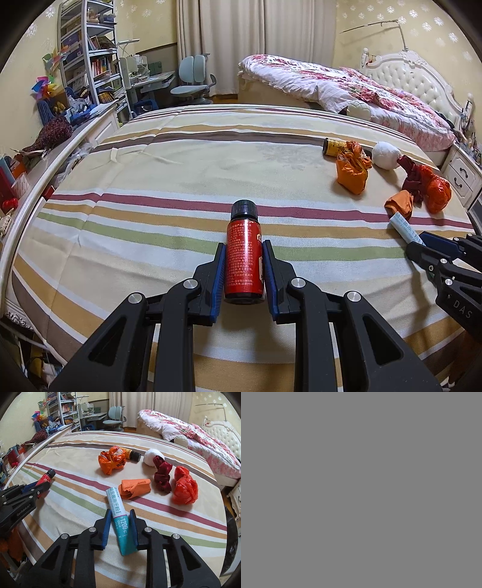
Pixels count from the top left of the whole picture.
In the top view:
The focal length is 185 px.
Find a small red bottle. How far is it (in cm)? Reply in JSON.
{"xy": [243, 256], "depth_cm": 10.0}
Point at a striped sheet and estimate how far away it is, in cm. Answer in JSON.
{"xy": [150, 181], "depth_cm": 19.3}
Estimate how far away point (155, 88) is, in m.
1.48
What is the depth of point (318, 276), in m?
0.12
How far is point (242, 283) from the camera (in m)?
0.09
